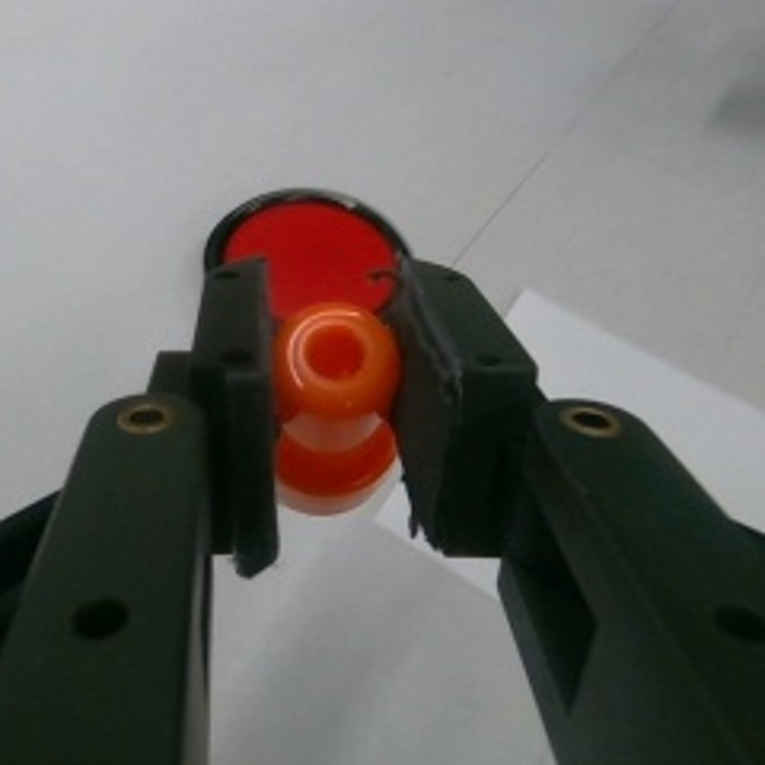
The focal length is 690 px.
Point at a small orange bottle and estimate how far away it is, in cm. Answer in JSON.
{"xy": [336, 361], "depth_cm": 10.7}
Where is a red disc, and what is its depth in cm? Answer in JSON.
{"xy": [326, 250], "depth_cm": 22.6}
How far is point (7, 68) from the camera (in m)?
0.29
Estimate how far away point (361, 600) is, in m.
0.17
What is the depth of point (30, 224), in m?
0.24
